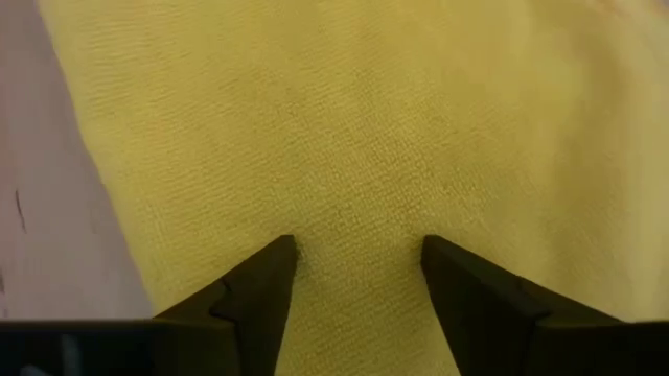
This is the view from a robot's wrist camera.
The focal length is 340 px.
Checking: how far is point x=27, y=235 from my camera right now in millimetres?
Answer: 112
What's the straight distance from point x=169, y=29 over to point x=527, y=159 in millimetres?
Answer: 139
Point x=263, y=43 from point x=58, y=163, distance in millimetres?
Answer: 84
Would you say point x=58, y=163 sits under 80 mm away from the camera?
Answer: No
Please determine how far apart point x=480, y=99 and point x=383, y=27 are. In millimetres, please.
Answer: 45
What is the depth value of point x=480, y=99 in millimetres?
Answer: 123
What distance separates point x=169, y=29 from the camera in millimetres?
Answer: 126
